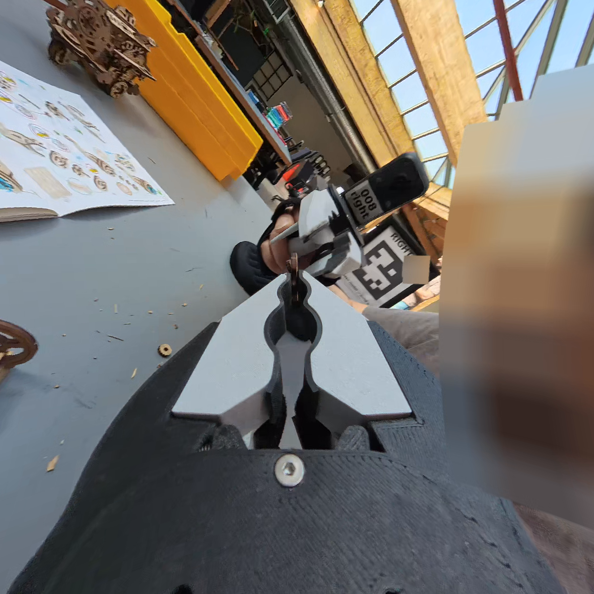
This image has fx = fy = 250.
* **the point at (x=293, y=269) depth value:** 14.2 cm
* **the point at (x=194, y=192) depth value:** 38.1 cm
* **the point at (x=119, y=90) depth value:** 34.0 cm
* **the point at (x=387, y=309) depth value:** 48.4 cm
* **the point at (x=104, y=274) depth value:** 18.0 cm
* **the point at (x=478, y=109) depth value:** 368.1 cm
